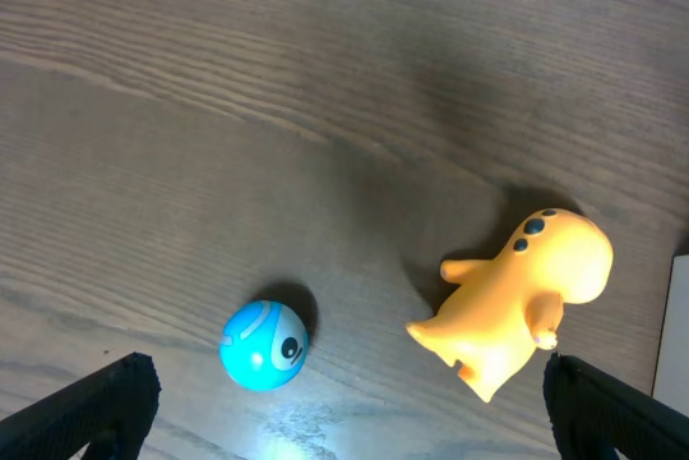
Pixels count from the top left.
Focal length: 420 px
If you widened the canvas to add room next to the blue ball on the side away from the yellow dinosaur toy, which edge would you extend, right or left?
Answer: left
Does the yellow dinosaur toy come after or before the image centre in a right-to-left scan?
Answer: before
